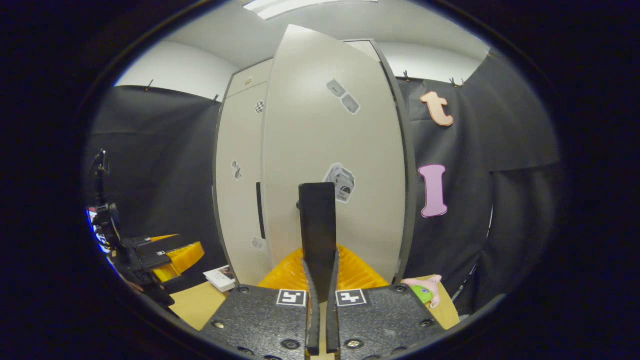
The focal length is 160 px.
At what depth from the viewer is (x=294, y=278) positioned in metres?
0.084

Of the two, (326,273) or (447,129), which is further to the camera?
(447,129)

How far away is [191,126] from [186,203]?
1.734 ft

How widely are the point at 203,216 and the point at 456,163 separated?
1.426 meters

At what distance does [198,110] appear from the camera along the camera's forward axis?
708 mm

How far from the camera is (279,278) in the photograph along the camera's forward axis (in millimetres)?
82

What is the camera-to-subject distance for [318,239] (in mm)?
115

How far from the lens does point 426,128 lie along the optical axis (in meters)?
0.667

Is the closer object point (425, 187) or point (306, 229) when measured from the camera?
point (306, 229)

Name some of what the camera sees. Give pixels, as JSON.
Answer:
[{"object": "small booklet", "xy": [220, 277]}]

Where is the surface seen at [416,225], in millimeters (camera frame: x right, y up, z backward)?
(503, -250, -708)

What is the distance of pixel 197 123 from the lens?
0.713 m

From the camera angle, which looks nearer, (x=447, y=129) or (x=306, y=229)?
(x=306, y=229)

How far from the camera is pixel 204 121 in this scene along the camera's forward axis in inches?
29.78

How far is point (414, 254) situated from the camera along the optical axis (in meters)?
0.700

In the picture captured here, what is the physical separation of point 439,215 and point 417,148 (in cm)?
41.1

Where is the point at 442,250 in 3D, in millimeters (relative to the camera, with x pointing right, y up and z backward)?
(675, -419, -625)

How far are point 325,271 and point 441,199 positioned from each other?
2.653 feet
